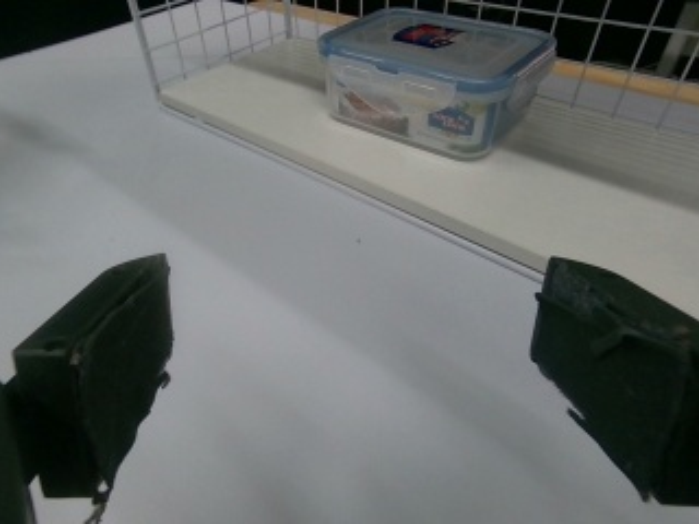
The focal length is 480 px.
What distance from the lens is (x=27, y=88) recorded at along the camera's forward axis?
0.407 meters

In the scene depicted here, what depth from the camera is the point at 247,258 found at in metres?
0.241

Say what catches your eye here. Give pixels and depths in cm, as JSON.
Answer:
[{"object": "blue-rimmed clip lid", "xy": [437, 44], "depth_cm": 27.9}]

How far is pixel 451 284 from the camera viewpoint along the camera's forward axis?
0.229 meters

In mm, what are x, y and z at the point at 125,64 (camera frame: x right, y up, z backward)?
(-221, 196, -449)

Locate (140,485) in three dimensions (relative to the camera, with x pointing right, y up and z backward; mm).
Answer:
(-71, -77, -156)

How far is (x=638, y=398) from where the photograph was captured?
0.236ft

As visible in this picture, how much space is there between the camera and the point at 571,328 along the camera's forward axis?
3.31 inches

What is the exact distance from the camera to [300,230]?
259mm

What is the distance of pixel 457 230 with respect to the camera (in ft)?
0.810

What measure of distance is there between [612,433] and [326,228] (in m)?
0.195

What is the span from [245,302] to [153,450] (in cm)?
7.6

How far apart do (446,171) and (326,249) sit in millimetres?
86

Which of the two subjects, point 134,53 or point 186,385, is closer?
point 186,385

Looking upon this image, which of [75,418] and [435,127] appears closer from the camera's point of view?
[75,418]

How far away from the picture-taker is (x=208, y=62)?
0.445 meters

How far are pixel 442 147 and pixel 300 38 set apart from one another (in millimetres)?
239

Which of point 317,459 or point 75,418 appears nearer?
point 75,418
